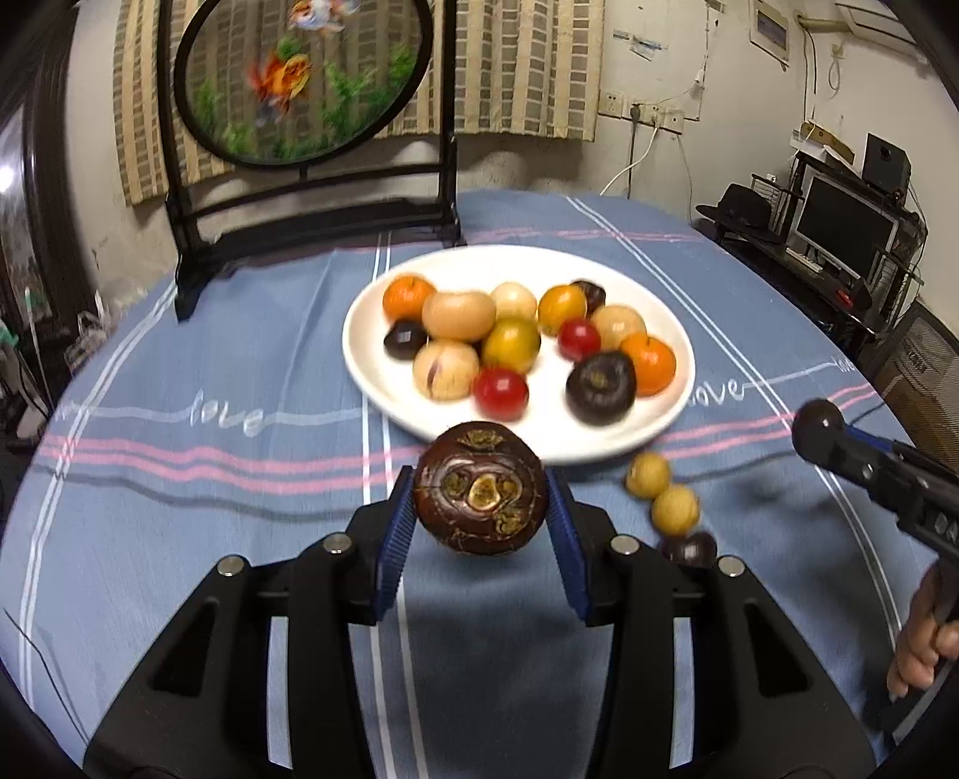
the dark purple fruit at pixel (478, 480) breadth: 4.0 centimeters.
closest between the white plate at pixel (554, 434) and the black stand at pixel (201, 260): The white plate.
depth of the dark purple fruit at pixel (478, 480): 10.5 centimeters.
